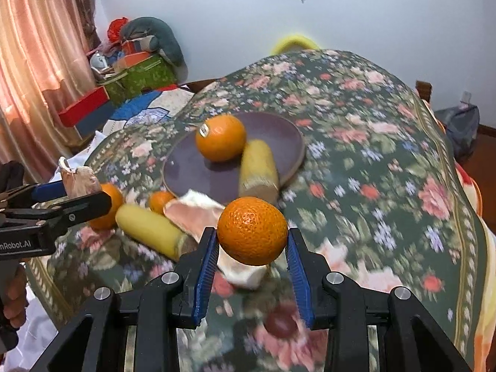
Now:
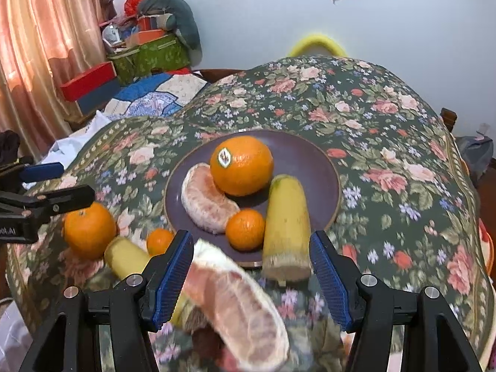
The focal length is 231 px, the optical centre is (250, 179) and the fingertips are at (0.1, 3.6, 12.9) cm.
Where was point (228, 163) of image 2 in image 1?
[206, 134]
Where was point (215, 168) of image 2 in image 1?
[198, 141]
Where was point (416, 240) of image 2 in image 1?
[381, 175]
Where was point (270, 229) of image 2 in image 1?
[242, 170]
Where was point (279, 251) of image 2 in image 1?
[248, 178]
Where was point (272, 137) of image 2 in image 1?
[246, 116]
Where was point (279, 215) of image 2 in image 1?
[249, 159]
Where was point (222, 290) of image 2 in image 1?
[208, 219]
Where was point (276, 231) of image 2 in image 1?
[246, 168]
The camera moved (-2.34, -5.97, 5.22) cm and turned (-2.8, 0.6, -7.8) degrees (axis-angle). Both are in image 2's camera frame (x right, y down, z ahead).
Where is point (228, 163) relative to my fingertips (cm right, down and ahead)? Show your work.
Match in image 1: (206, 134)
Lens distortion: small
With the camera's turn undone = (206, 134) rotated by (2.8, -0.6, 7.8) degrees = (210, 116)
Shift in y = 116 − 163 = -47 px
Pixels from centre = 116 − 179 = -63 px
Depth = (focal length × move down − pixels from centre × move ahead) ÷ shift = (231 × (-5.97) − (-63) × 5.22) ÷ (-47) = (-1379.07 − (-328.86)) ÷ (-47) = -1050.21 ÷ (-47) = 22.3 cm
Right of the camera = (x − centre x) × depth ÷ focal length = (228 − 250) × 22.3 ÷ 231 = -2.1 cm
Down from the camera = (y − centre y) × depth ÷ focal length = (163 − 179) × 22.3 ÷ 231 = -1.5 cm
Offset = (right, down, depth) − fingertips = (-2.1, -1.5, 22.3) − (0.1, 3.6, 12.9) = (-2.2, -5.1, 9.4) cm
Is that point where the fingertips would close? no
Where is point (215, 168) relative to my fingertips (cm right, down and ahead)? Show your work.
Match in image 1: (198, 141)
Lens distortion: small
With the camera's turn undone = (198, 141) rotated by (2.8, -0.6, 7.8) degrees = (201, 122)
Shift in y = 122 − 168 = -46 px
Pixels from centre = 122 − 179 = -57 px
Depth = (focal length × move down − pixels from centre × move ahead) ÷ shift = (231 × (-5.97) − (-57) × 5.22) ÷ (-46) = (-1379.07 − (-297.54)) ÷ (-46) = -1081.53 ÷ (-46) = 23.5 cm
Right of the camera = (x − centre x) × depth ÷ focal length = (215 − 250) × 23.5 ÷ 231 = -3.6 cm
Down from the camera = (y − centre y) × depth ÷ focal length = (168 − 179) × 23.5 ÷ 231 = -1.1 cm
Offset = (right, down, depth) − fingertips = (-3.6, -1.1, 23.5) − (0.1, 3.6, 12.9) = (-3.7, -4.7, 10.6) cm
Is that point where the fingertips would close? no
